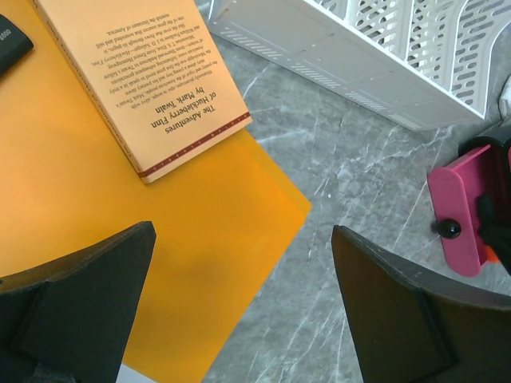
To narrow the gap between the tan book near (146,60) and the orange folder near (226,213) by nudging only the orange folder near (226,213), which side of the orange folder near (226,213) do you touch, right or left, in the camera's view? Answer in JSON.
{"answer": "right"}

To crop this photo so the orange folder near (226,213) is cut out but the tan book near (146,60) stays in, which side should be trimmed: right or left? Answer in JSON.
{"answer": "right"}

